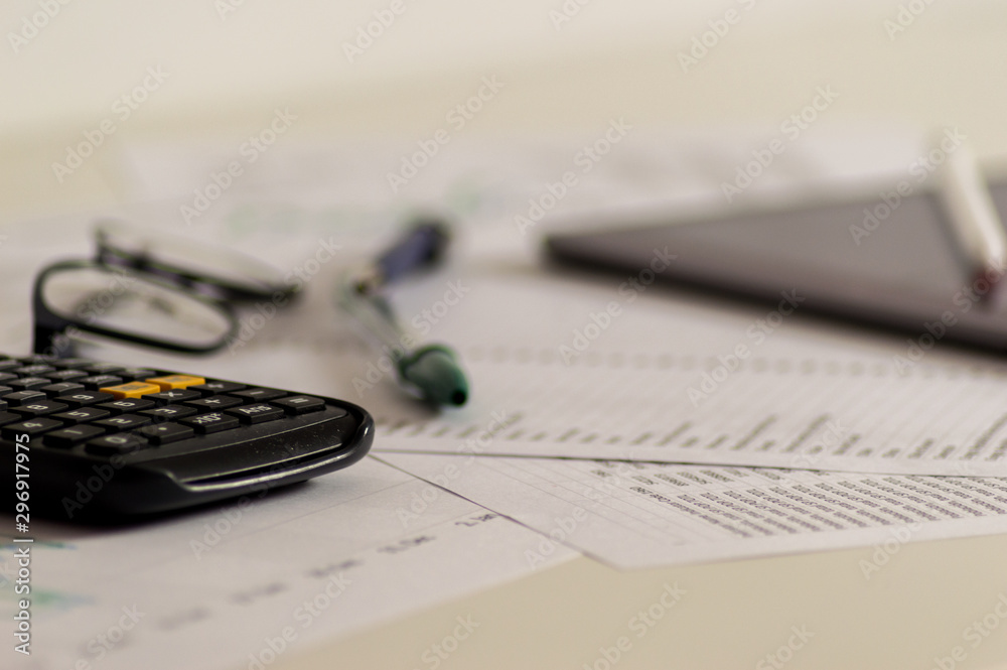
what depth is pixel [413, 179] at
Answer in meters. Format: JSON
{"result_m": 0.682}
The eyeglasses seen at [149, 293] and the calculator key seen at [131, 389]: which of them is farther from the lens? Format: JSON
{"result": "eyeglasses"}
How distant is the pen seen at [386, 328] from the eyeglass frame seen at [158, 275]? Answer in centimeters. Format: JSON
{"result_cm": 7.9}
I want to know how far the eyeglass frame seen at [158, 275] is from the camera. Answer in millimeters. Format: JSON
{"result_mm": 471}
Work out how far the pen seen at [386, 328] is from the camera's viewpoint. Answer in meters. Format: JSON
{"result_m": 0.445}
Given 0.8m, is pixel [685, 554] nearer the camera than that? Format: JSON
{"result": true}
